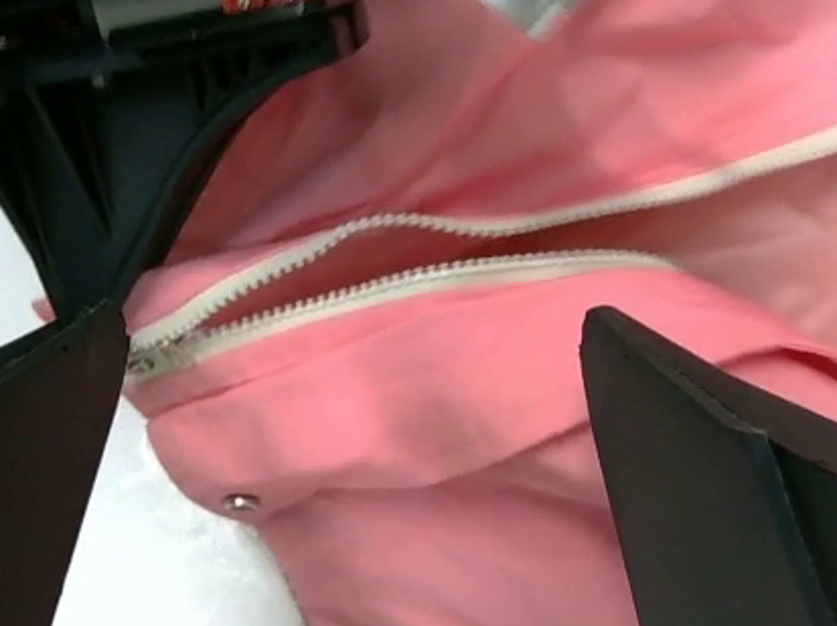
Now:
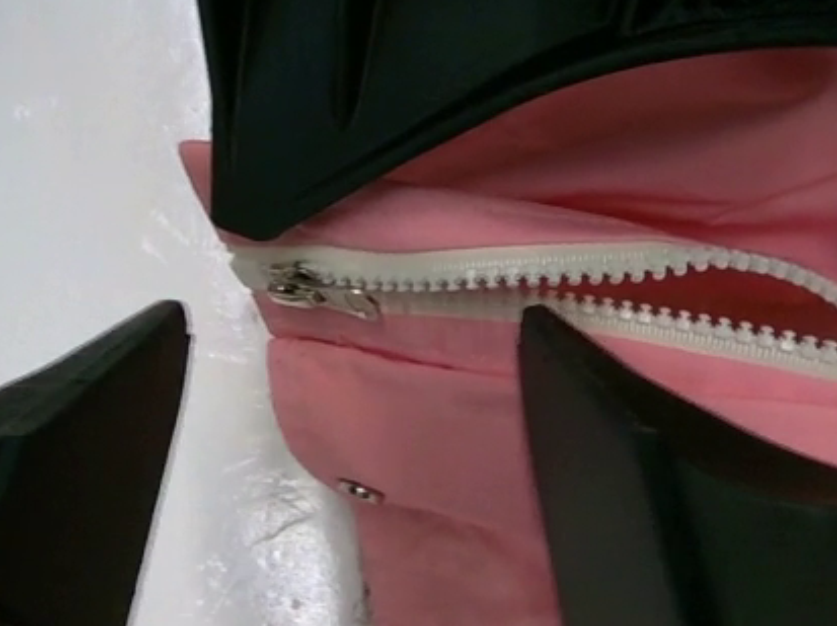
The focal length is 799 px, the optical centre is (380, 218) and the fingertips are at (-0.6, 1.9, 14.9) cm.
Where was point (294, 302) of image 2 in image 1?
[140, 376]
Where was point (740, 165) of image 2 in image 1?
[359, 171]
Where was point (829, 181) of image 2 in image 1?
[432, 165]
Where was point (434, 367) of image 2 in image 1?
[238, 381]
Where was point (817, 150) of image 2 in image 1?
[397, 144]
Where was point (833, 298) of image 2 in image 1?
[429, 224]
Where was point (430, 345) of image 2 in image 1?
[232, 372]
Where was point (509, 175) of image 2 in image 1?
[241, 233]
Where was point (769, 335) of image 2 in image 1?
[406, 275]
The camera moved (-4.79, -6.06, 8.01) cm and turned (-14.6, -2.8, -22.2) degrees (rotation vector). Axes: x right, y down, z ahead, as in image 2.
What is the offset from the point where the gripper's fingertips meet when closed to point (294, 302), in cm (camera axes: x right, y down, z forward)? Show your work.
In image 1: (140, 376)
Lens distortion: small
With the camera's turn undone = (140, 376) rotated by (14.6, 2.8, 22.2) degrees = (180, 82)
Disparity in y = 82 - 302 = -220 px
Pixels from centre = 82 - 218 = -136 px
Depth = (focal length * move down - pixels from centre * move ahead) / disparity = (799 * (-6.06) - (-136) * 8.01) / (-220) = (-4841.94 - (-1089.36)) / (-220) = -3752.58 / (-220) = 17.1 cm
Right of the camera = (x - centre x) * depth / focal length = (294 - 380) * 17.1 / 799 = -1.8 cm
Down from the camera = (y - centre y) * depth / focal length = (302 - 218) * 17.1 / 799 = 1.8 cm
Offset = (right, down, depth) - fingertips = (-1.8, 1.8, 17.1) - (-0.6, 1.9, 14.9) = (-1.2, -0.1, 2.2) cm
Is that point where the fingertips would close? maybe
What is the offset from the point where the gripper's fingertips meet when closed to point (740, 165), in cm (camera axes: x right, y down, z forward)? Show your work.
In image 1: (359, 171)
Lens distortion: small
With the camera's turn undone = (359, 171) rotated by (14.6, 2.8, 22.2) degrees = (458, -33)
Disparity in x = 458 - 740 = -282 px
Pixels from centre = 458 - 380 = 78 px
Depth = (focal length * move right - pixels from centre * move ahead) / disparity = (799 * (-4.79) - 78 * 8.01) / (-282) = (-3827.21 - 624.78) / (-282) = -4451.99 / (-282) = 15.8 cm
Right of the camera = (x - centre x) * depth / focal length = (740 - 380) * 15.8 / 799 = 7.1 cm
Down from the camera = (y - centre y) * depth / focal length = (165 - 218) * 15.8 / 799 = -1.0 cm
Offset = (right, down, depth) - fingertips = (7.1, -1.0, 15.8) - (-0.6, 1.9, 14.9) = (7.7, -2.9, 0.9) cm
Is that point where the fingertips would close? no
